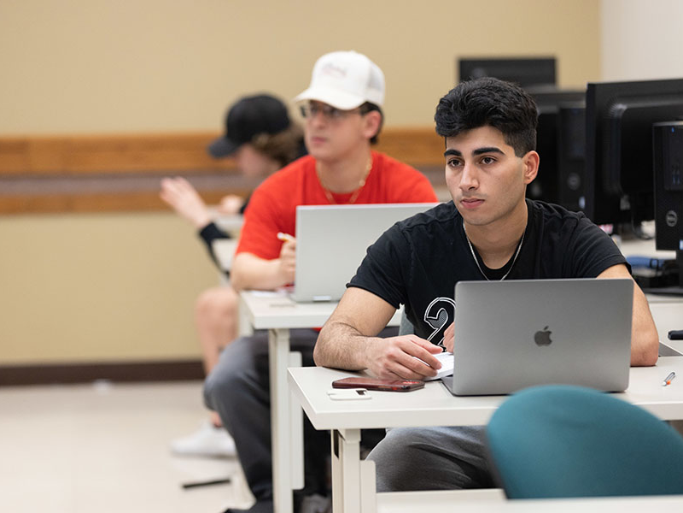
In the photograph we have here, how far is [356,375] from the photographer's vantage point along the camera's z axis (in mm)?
3621

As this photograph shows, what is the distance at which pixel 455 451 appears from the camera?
3692 mm

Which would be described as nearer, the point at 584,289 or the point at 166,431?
the point at 584,289

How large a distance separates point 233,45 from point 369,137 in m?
3.81

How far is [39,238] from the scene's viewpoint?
9729mm

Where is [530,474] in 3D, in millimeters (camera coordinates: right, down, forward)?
(238, 274, 2435)

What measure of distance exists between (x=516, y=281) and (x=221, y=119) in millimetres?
6825

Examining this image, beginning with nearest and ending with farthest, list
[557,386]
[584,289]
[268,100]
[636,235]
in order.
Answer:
1. [557,386]
2. [584,289]
3. [636,235]
4. [268,100]

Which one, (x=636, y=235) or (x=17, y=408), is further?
(x=17, y=408)

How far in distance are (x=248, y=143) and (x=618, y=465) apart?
5.53 meters

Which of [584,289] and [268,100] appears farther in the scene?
[268,100]

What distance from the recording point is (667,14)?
7.29 m

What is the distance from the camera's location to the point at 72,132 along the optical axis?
9.65 metres

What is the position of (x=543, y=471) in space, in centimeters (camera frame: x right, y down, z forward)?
(26, 27, 246)

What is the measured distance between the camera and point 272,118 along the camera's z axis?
7907 millimetres

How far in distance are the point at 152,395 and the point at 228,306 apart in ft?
5.55

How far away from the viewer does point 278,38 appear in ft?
32.1

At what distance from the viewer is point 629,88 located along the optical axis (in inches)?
217

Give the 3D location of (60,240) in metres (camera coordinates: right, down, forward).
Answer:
(-1.42, -0.08, 9.76)

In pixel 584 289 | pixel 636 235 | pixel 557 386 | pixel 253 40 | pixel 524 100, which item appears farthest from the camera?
pixel 253 40

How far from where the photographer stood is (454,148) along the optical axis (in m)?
3.87

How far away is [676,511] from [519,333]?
1.02 m

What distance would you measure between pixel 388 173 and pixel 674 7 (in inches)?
68.3
